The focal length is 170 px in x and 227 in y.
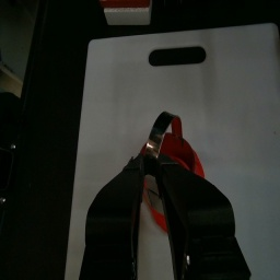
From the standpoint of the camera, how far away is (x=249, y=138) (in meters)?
0.216

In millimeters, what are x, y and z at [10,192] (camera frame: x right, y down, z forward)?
(-190, 57, 251)

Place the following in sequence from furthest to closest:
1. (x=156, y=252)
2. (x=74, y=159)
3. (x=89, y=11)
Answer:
(x=89, y=11), (x=74, y=159), (x=156, y=252)

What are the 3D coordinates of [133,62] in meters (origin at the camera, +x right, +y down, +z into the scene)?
(-0.009, -0.092, 0.272)

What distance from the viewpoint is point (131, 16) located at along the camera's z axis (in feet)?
0.896

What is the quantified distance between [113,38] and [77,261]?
25.8 centimetres

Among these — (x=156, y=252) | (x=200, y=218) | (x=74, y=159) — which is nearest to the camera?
(x=200, y=218)

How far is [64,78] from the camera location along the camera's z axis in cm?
28.7

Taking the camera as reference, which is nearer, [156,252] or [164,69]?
[156,252]

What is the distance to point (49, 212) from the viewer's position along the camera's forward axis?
0.769 feet

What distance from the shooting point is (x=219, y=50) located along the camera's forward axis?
25.3 cm

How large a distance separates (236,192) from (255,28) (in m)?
0.186

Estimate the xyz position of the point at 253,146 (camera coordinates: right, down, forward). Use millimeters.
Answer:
(144, 5, 214)

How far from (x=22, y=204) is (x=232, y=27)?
0.368 meters

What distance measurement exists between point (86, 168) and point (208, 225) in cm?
20.0

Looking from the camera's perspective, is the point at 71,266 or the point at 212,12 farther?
the point at 212,12

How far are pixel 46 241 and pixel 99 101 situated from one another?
16.4cm

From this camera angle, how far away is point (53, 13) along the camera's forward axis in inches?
12.95

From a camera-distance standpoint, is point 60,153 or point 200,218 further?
point 60,153

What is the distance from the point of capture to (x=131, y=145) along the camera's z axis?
24.0cm

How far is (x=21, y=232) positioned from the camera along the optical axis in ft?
0.765

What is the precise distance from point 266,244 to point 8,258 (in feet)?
1.046

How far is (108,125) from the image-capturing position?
0.829 ft
